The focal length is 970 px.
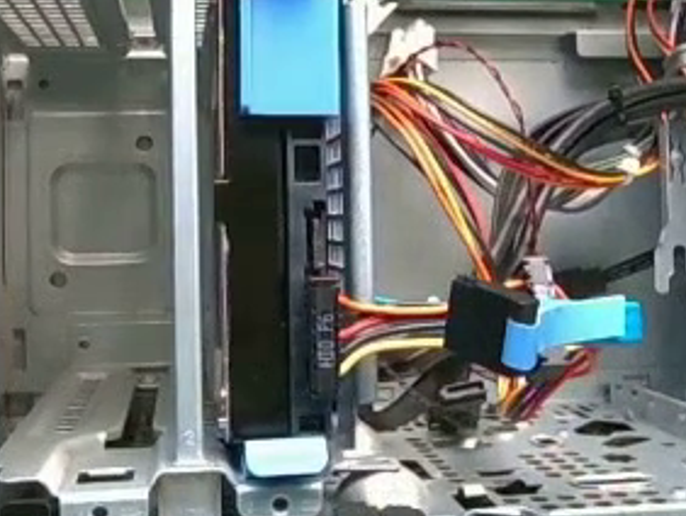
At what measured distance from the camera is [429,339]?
20.0 cm

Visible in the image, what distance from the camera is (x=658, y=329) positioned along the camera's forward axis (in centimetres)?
37.6

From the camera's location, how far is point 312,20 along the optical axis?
0.196 meters

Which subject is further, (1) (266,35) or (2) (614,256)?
(2) (614,256)

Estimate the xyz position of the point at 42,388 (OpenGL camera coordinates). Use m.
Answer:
(-0.106, -0.045, -0.338)

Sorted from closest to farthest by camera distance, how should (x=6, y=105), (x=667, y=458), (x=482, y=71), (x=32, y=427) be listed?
(x=32, y=427) → (x=667, y=458) → (x=6, y=105) → (x=482, y=71)

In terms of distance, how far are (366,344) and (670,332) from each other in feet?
0.702

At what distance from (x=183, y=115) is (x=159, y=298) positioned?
158 millimetres

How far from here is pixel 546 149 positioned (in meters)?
0.287

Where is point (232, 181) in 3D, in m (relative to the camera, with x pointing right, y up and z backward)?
(-0.023, 0.016, -0.199)

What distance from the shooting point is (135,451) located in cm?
22.5

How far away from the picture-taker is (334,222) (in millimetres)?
206

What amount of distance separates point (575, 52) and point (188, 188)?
0.215 m

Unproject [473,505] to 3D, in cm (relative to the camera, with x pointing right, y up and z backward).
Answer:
(3.0, -5.6, -22.6)

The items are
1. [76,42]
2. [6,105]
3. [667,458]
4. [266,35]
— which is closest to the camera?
[266,35]

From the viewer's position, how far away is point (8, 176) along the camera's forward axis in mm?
334

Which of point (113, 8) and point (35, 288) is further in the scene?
point (35, 288)

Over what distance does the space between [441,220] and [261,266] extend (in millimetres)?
170

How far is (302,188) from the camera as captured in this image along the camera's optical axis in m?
0.202

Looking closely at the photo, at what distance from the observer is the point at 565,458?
0.285 m

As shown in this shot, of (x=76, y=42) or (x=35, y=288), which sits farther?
(x=35, y=288)

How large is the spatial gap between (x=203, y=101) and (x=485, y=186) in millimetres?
147
